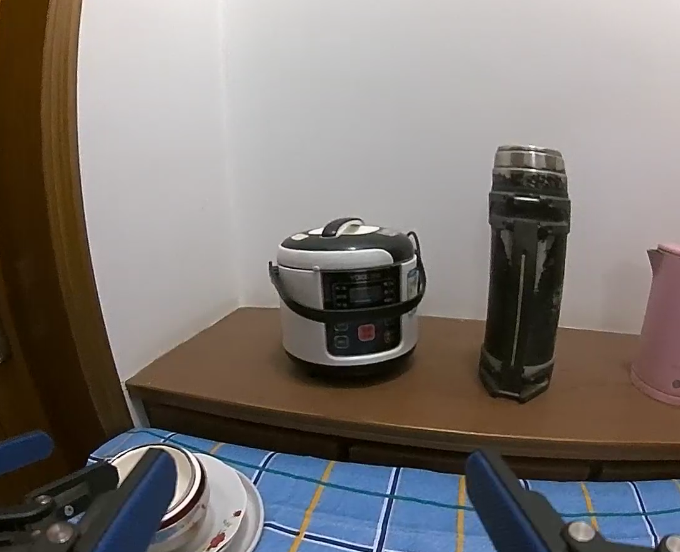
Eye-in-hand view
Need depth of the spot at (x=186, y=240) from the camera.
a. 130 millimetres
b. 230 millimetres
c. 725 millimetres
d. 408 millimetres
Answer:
c
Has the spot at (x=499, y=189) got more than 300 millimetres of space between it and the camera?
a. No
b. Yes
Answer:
b
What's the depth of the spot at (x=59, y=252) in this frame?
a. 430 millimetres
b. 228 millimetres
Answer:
a
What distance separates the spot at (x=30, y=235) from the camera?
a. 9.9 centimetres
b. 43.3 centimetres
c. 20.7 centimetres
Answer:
b
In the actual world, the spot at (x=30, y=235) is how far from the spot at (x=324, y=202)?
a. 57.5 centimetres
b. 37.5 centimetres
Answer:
a
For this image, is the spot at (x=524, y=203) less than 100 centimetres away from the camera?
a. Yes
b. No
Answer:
a
